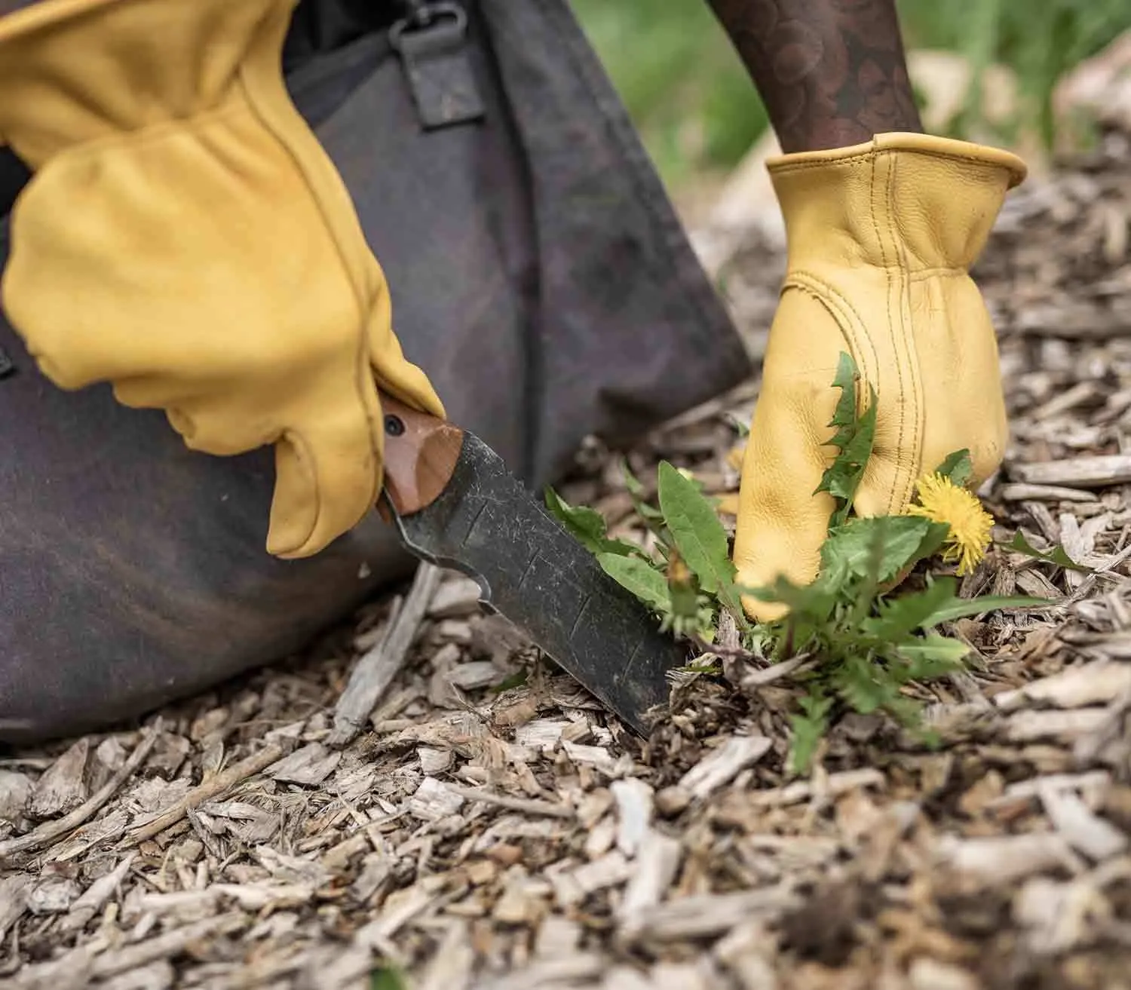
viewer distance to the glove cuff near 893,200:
68.6 centimeters
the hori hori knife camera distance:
66.8 centimeters
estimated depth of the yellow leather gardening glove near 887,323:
68.5 centimeters
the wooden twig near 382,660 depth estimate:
76.0 centimeters
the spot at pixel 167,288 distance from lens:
59.1 centimeters
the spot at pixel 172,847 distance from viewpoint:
68.0 centimeters
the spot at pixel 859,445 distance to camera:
67.3 centimeters
